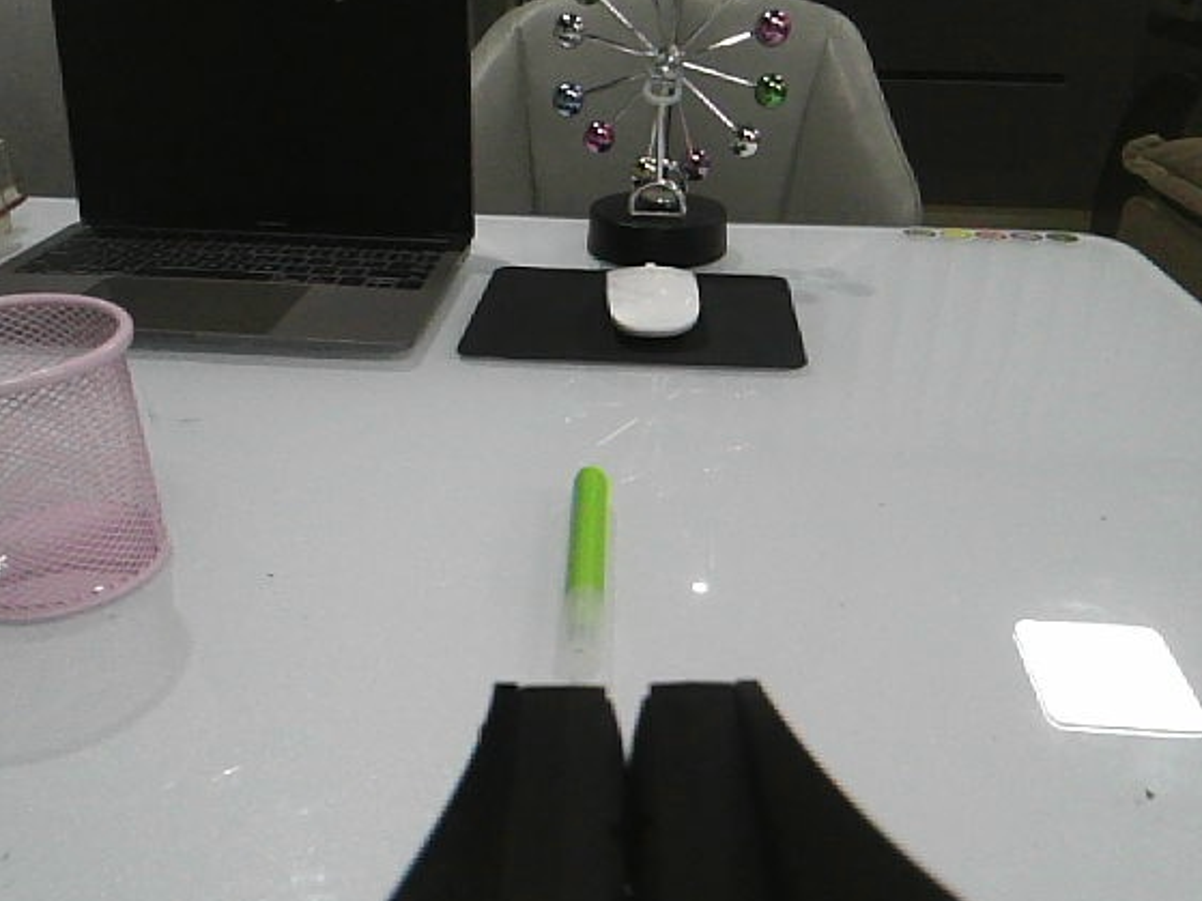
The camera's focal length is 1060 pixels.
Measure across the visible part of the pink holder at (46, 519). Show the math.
Actual span ≈ 12.9 cm
Opposite edges: (9, 297), (62, 613)
Apparent span = √((62 - 9)² + (613 - 297)²) = 320 px
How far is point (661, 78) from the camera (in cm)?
73.0
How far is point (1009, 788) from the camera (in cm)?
33.7
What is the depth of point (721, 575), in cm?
43.6
